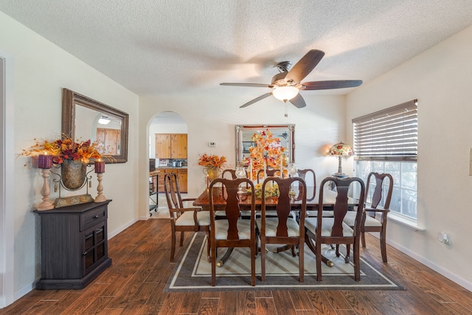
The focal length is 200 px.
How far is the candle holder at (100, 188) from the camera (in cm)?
229.1
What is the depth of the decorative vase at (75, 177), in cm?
210.9
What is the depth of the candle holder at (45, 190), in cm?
190.2
